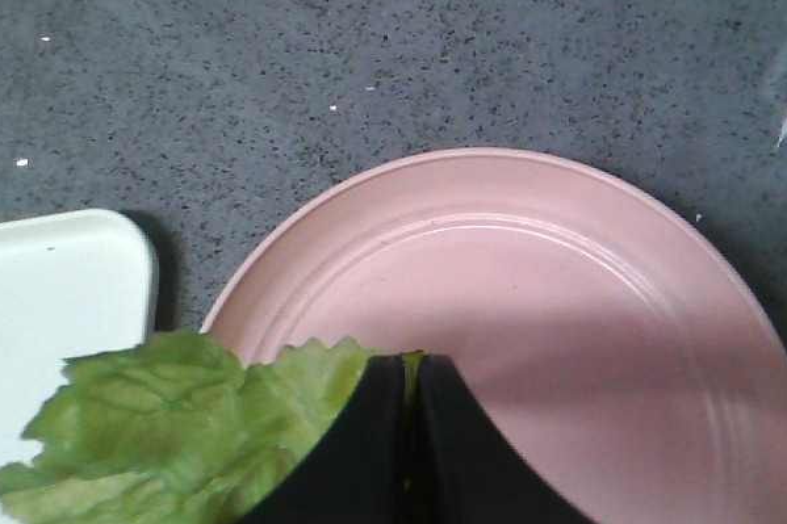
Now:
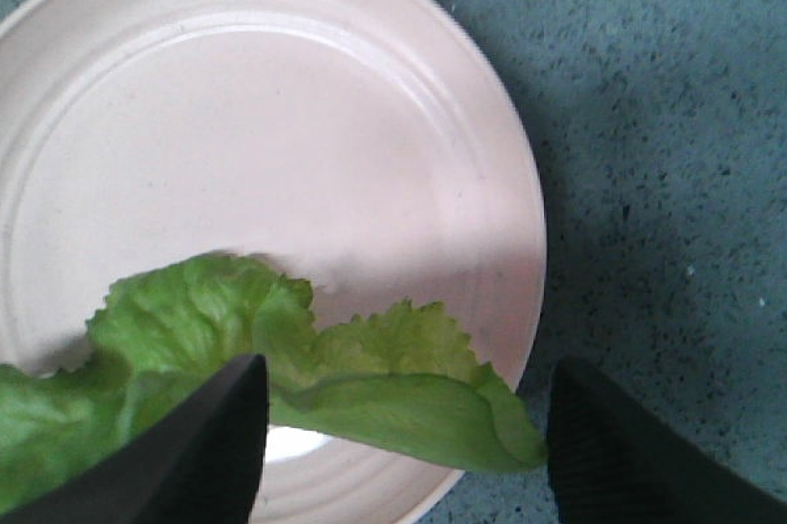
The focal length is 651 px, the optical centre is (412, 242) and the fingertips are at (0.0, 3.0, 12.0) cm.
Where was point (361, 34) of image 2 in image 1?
[603, 241]
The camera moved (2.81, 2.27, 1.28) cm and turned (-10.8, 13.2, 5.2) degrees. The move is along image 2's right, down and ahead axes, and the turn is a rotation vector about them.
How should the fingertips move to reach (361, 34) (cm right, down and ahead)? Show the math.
Match in image 1: (603, 241)
Lens distortion: small
Corrected for the turn = (603, 241) rotated by (10.8, -13.2, -5.2) degrees = (443, 109)
Shift in x = 443 - 361 = 82 px
Pixels from centre = 443 - 412 = 31 px
Depth = (focal length * move right - pixels from centre * move ahead) / shift = (651 * 2.81 - 31 * 1.28) / 82 = (1829.31 - 39.68) / 82 = 1789.63 / 82 = 21.8 cm
Right of the camera = (x - centre x) * depth / focal length = (361 - 412) * 21.8 / 651 = -1.7 cm
Down from the camera = (y - centre y) * depth / focal length = (34 - 242) * 21.8 / 651 = -7.0 cm
From the fingertips = (right, down, depth) - fingertips = (-1.7, -7.0, 21.8) - (0.0, 3.0, 12.0) = (-1.7, -10.0, 9.8) cm
Between the fingers? no
